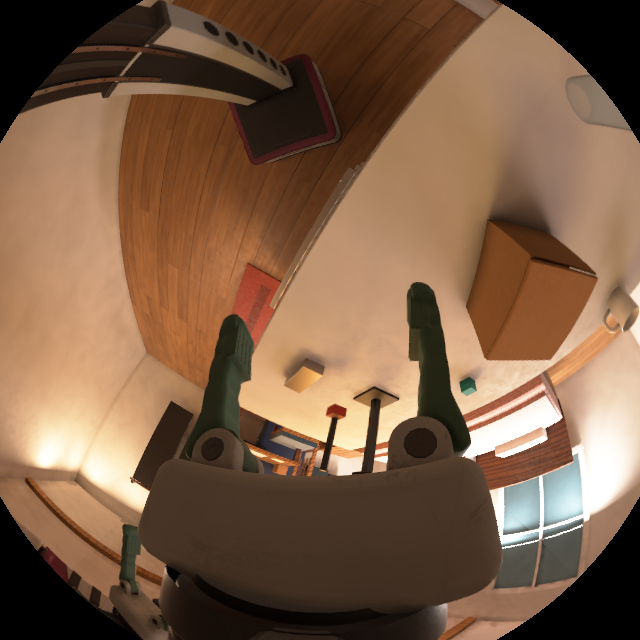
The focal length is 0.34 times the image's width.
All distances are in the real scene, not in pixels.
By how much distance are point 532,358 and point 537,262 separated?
0.514ft

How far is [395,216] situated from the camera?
0.250 metres

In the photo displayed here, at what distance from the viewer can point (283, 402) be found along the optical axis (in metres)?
0.701

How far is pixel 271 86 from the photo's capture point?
43.2 centimetres

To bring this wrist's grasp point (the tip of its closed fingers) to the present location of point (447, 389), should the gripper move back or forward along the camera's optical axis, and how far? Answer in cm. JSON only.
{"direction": "back", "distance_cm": 7.4}

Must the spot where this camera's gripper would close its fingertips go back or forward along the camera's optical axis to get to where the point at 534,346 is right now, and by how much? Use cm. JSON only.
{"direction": "forward", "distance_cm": 5.1}

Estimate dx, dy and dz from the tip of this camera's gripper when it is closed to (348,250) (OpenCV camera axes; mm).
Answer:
(38, -97, 163)

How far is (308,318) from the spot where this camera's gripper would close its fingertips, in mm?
273

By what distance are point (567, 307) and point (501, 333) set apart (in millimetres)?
101

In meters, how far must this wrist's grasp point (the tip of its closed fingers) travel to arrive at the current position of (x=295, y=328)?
0.303

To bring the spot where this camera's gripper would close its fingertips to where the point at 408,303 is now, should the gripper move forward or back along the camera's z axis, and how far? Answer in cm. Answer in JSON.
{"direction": "back", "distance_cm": 1.8}

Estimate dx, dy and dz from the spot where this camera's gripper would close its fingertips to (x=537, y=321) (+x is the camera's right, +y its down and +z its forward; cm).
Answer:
(24.7, 0.3, 2.9)

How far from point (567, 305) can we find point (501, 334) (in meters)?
0.101

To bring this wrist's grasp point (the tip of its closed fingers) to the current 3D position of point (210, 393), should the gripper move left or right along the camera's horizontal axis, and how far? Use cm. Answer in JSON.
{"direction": "left", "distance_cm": 5.1}

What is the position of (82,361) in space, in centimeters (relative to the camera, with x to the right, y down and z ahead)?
(-273.5, 47.8, 143.1)

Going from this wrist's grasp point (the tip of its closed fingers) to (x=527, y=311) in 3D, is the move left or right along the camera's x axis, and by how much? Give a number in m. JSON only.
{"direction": "right", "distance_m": 0.221}

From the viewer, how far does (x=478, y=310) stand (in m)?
0.257

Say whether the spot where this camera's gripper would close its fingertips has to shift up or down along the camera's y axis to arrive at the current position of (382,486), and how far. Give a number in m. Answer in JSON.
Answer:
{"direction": "down", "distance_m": 0.034}

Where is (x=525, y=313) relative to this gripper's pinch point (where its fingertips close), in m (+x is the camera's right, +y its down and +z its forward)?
(0.220, -0.005, 0.029)

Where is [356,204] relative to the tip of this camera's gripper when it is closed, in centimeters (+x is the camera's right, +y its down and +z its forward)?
(4.4, -14.5, 11.6)
